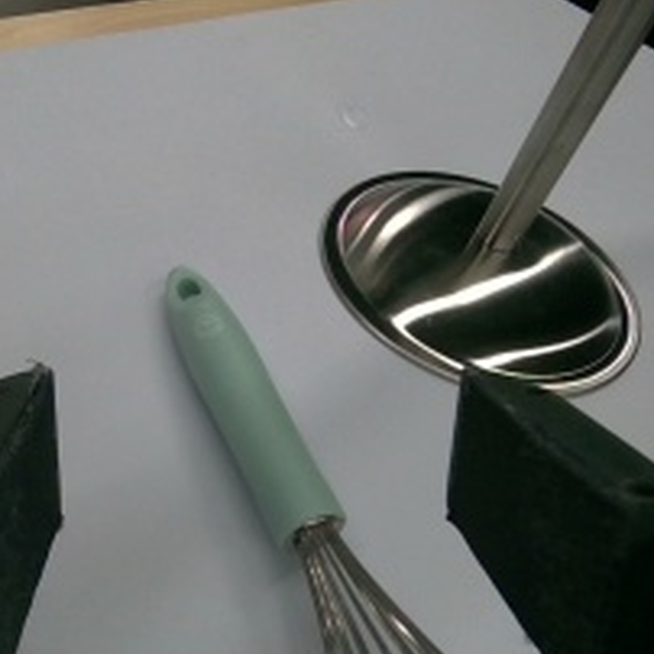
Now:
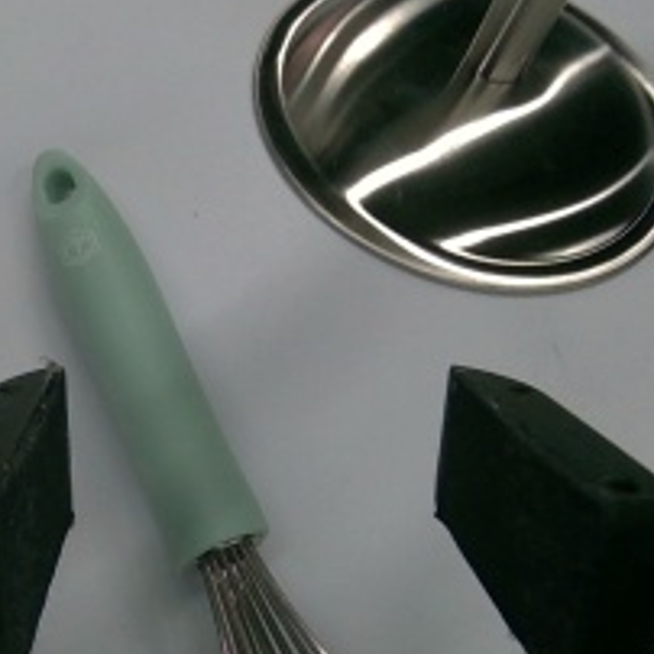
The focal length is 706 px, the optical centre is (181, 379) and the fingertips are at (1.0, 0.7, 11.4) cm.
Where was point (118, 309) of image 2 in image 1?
[235, 368]
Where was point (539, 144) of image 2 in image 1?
[533, 296]
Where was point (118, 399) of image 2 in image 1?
[233, 429]
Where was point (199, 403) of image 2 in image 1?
[293, 433]
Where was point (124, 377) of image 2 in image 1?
[239, 415]
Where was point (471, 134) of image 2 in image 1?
[483, 287]
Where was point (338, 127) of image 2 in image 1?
[383, 274]
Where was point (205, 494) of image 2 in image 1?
[296, 489]
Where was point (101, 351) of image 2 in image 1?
[222, 397]
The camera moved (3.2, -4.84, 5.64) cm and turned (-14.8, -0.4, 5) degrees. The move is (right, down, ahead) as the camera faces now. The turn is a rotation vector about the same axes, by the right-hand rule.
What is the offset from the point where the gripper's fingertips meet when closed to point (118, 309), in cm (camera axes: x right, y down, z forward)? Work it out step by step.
Match in image 1: (235, 368)
Lens distortion: small
Without the rotation = (235, 368) rotated by (14.8, 0.4, -5) degrees = (233, 176)
Parallax in y = 176 - 309 = -133 px
Pixels from centre = 176 - 379 = -203 px
Depth = (focal length * move down - pixels from centre * move ahead) / parallax = (706 * (-4.84) - (-203) * 5.64) / (-133) = (-3417.04 - (-1144.92)) / (-133) = -2272.12 / (-133) = 17.1 cm
Right of the camera = (x - centre x) * depth / focal length = (118 - 181) * 17.1 / 706 = -1.5 cm
Down from the camera = (y - centre y) * depth / focal length = (309 - 379) * 17.1 / 706 = -1.7 cm
From the fingertips = (right, down, depth) - fingertips = (-1.5, -1.7, 17.1) - (1.0, 0.7, 11.4) = (-2.5, -2.4, 5.7) cm
Between the fingers? no
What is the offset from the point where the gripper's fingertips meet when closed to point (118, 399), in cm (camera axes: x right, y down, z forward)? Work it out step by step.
Match in image 1: (233, 429)
Lens distortion: small
Without the rotation = (233, 429) rotated by (14.8, 0.4, -5) degrees = (235, 240)
Parallax in y = 240 - 399 = -159 px
Pixels from centre = 240 - 379 = -139 px
Depth = (focal length * move down - pixels from centre * move ahead) / parallax = (706 * (-4.84) - (-139) * 5.64) / (-159) = (-3417.04 - (-783.96)) / (-159) = -2633.08 / (-159) = 16.6 cm
Right of the camera = (x - centre x) * depth / focal length = (118 - 181) * 16.6 / 706 = -1.5 cm
Down from the camera = (y - centre y) * depth / focal length = (399 - 379) * 16.6 / 706 = 0.5 cm
From the fingertips = (right, down, depth) - fingertips = (-1.5, 0.5, 16.6) - (1.0, 0.7, 11.4) = (-2.5, -0.2, 5.2) cm
Between the fingers? no
